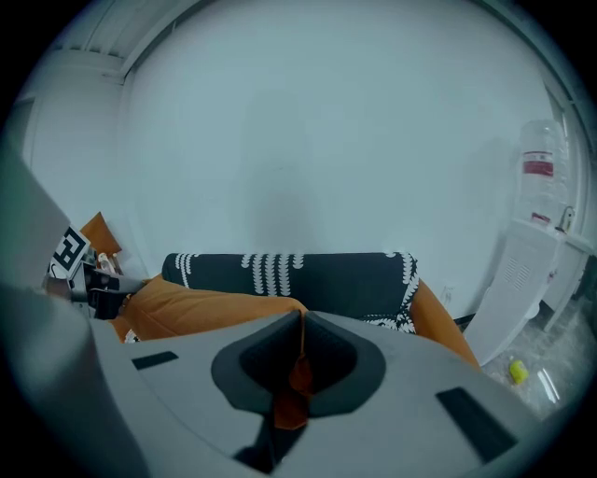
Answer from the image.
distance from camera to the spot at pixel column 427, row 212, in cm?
47.3 cm
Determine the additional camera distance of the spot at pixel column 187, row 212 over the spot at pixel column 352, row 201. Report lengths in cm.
16.1 cm
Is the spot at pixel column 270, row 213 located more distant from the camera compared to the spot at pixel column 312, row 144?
yes
